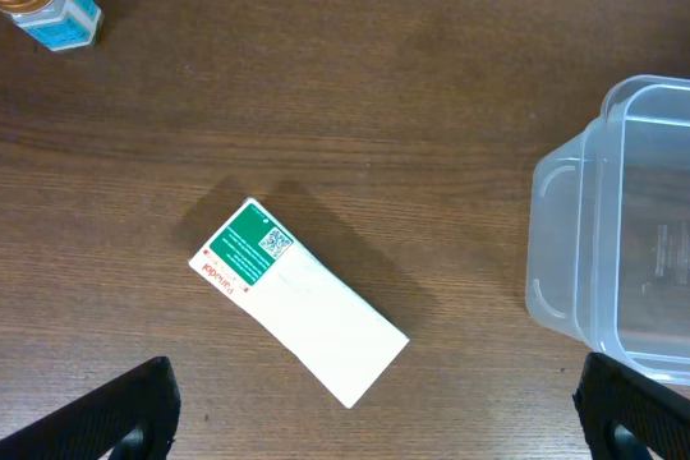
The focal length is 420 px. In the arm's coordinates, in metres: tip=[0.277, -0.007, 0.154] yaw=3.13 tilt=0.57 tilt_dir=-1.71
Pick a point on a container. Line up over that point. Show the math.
Container: at (659, 230)
Spot straight below the gripper: (361, 318)
Gap right in the picture ≈ 0.202 m
Gap up in the picture ≈ 0.054 m
Picture right, in the arm's axes = (cos(yaw), sin(yaw)) = (cos(3.13), sin(3.13)) = (-1.000, 0.012)
Picture up, in the arm's axes = (-sin(yaw), cos(yaw)) = (-0.012, -1.000)
Move = gap right × picture right + gap up × picture up = 0.202 × (-1.000, 0.012) + 0.054 × (-0.012, -1.000) = (-0.203, -0.052) m
New position = tip + move = (0.277, -0.007) + (-0.203, -0.052) = (0.074, -0.059) m
Distance to move = √((-0.203)² + (-0.052)²) = 0.210 m
Lined up before moving (within 0.02 m)? 0.210 ≥ 0.02, so no
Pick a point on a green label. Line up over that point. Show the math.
Green label: at (251, 243)
Spot straight below the gripper: (361, 318)
Gap right in the picture ≈ -0.061 m
Gap up in the picture ≈ 0.040 m
Picture right, in the arm's axes = (cos(yaw), sin(yaw)) = (cos(3.13), sin(3.13)) = (-1.000, 0.012)
Picture up, in the arm's axes = (-sin(yaw), cos(yaw)) = (-0.012, -1.000)
Move = gap right × picture right + gap up × picture up = -0.061 × (-1.000, 0.012) + 0.040 × (-0.012, -1.000) = (0.061, -0.041) m
New position = tip + move = (0.277, -0.007) + (0.061, -0.041) = (0.338, -0.048) m
Distance to move = √(0.061² + (-0.041)²) = 0.073 m
Lined up before moving (within 0.02 m)? 0.073 ≥ 0.02, so no
